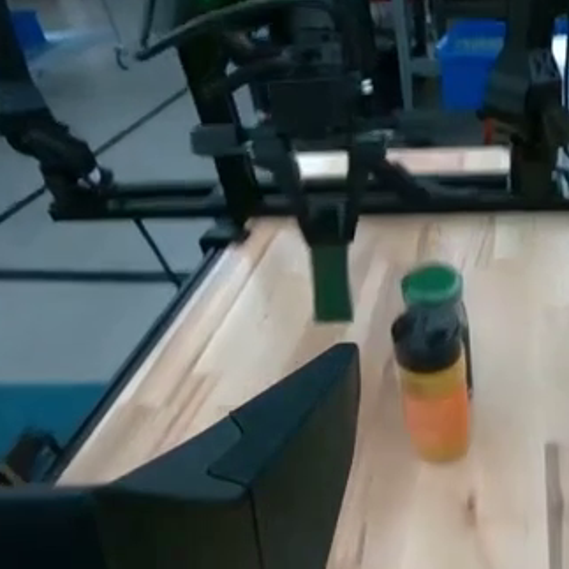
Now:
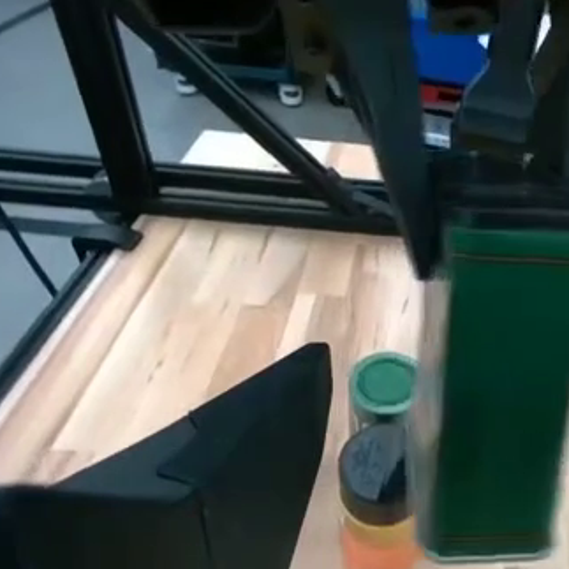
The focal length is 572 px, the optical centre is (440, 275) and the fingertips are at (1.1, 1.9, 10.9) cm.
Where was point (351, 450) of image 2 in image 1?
[406, 321]
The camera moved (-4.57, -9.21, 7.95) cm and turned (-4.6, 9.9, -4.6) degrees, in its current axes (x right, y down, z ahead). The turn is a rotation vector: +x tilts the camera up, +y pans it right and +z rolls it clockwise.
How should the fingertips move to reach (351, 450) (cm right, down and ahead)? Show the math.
Same point in image 1: (406, 321)
Lens distortion: small
Without the rotation = (406, 321) rotated by (4.6, -9.9, 4.6) degrees = (303, 269)
Parallax in y = 269 - 450 = -181 px
Pixels from centre = 269 - 275 = -6 px
Depth = (focal length * move down - pixels from centre * move ahead) / parallax = (572 * (-9.21) - (-6) * 7.95) / (-181) = (-5268.12 - (-47.7)) / (-181) = -5220.42 / (-181) = 28.8 cm
Right of the camera = (x - centre x) * depth / focal length = (351 - 440) * 28.8 / 572 = -4.5 cm
Down from the camera = (y - centre y) * depth / focal length = (450 - 275) * 28.8 / 572 = 8.8 cm
From the fingertips = (right, down, depth) - fingertips = (-4.5, 8.8, 28.8) - (1.1, 1.9, 10.9) = (-5.6, 6.9, 17.9) cm
Between the fingers? no
